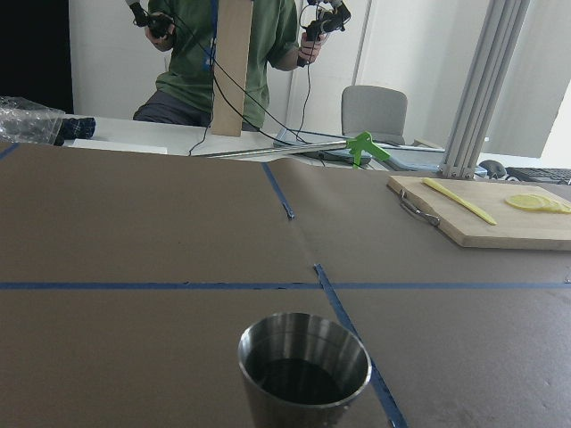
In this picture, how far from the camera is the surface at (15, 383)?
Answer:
25.7 cm.
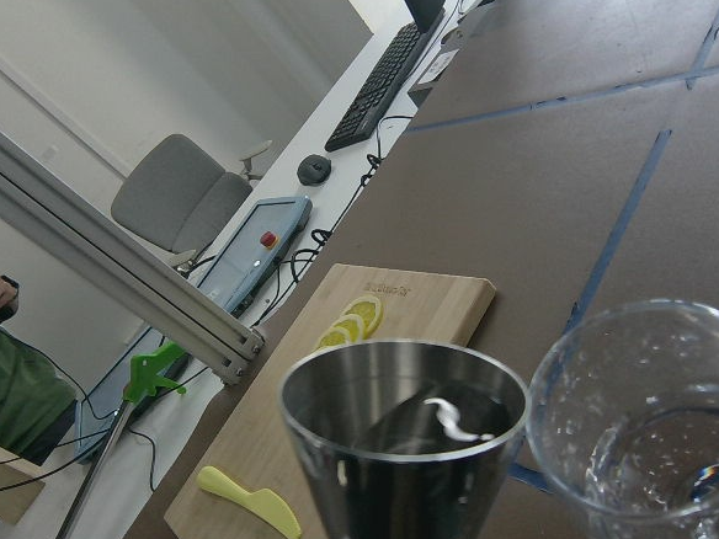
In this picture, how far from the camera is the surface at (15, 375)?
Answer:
138.9 cm.
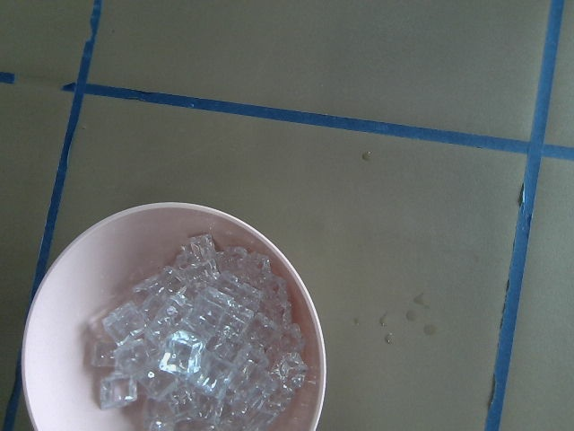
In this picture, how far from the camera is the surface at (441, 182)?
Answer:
33.9 cm.
